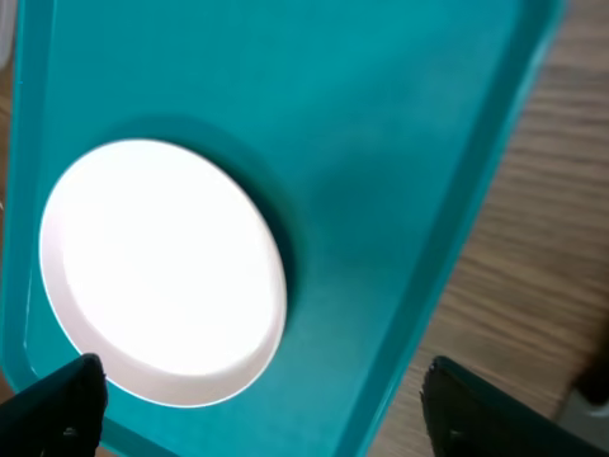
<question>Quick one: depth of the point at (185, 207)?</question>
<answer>0.269 m.</answer>
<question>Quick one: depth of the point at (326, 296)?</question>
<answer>0.265 m.</answer>
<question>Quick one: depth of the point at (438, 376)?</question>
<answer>0.092 m.</answer>
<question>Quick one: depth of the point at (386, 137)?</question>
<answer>0.235 m.</answer>
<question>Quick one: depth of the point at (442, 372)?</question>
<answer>0.089 m.</answer>
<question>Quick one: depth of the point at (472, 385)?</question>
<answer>0.080 m.</answer>
